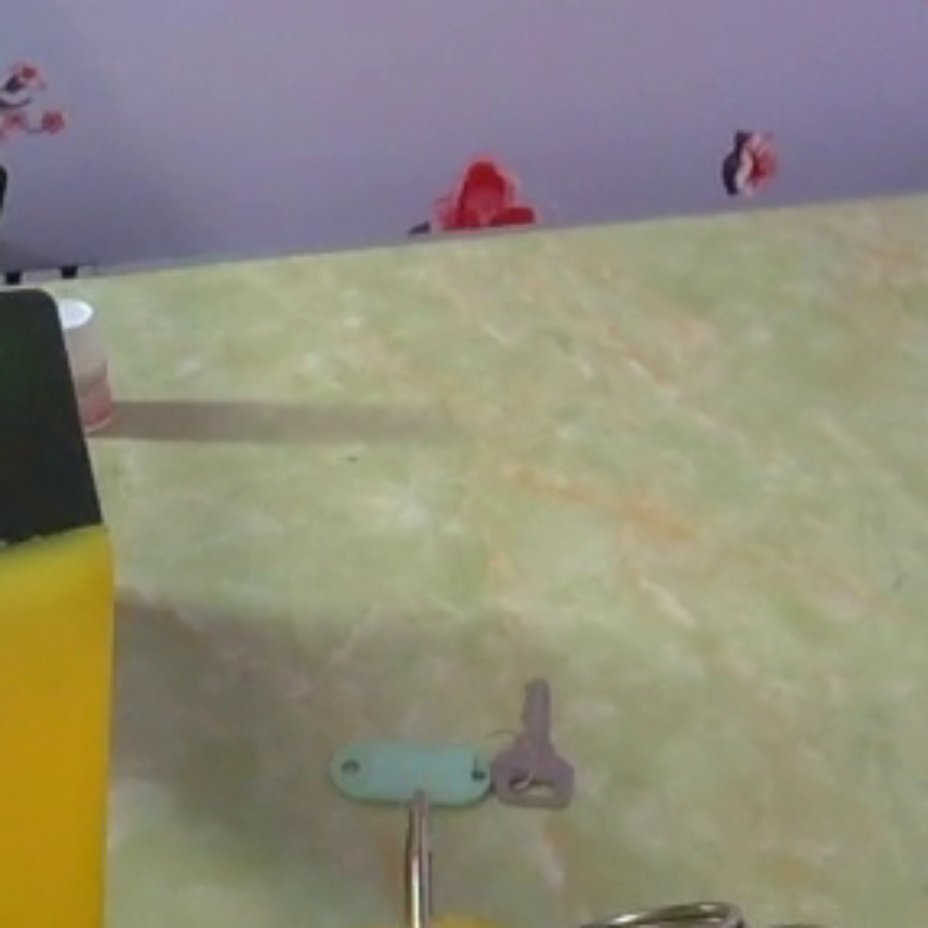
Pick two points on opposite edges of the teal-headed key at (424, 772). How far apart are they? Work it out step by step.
Physical span ≈ 4.8 cm
Opposite edges: (332, 772), (488, 772)
Span in pixels = 488 - 332 = 156 px
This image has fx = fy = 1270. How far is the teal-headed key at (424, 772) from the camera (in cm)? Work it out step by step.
Distance from the camera = focal length · physical span / span in pixels = 1270 · 4.8 / 156 = 39.1 cm
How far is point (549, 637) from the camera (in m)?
0.439
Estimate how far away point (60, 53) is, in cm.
67.0
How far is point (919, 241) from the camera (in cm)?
69.0
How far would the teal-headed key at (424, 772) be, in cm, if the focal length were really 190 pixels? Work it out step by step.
Distance from the camera = focal length · physical span / span in pixels = 190 · 4.8 / 156 = 5.8 cm
